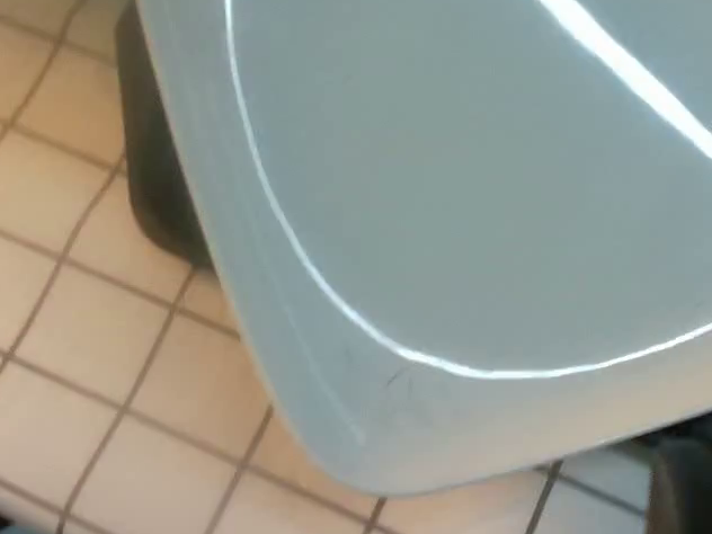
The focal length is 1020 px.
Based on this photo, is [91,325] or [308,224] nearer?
[308,224]

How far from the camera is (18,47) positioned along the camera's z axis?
418 millimetres

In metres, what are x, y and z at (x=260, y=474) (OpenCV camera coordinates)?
(-0.032, 0.071, 0.352)

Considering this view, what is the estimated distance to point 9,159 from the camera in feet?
1.324

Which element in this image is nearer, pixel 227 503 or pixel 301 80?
pixel 301 80

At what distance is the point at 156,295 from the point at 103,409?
0.143 feet

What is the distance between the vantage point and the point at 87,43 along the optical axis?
16.30 inches

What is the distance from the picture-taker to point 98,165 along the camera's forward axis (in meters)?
0.397

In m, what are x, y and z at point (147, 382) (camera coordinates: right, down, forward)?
(-0.073, 0.041, 0.369)

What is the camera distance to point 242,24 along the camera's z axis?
27.7 cm

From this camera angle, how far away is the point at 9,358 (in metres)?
0.379

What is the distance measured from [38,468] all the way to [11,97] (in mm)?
146

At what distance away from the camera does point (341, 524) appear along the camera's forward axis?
343 millimetres

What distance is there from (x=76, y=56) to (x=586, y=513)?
10.24 inches

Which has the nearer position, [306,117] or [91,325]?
[306,117]

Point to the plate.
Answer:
(528,139)

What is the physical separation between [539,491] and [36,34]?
0.868ft

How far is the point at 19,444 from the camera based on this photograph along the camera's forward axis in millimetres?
369
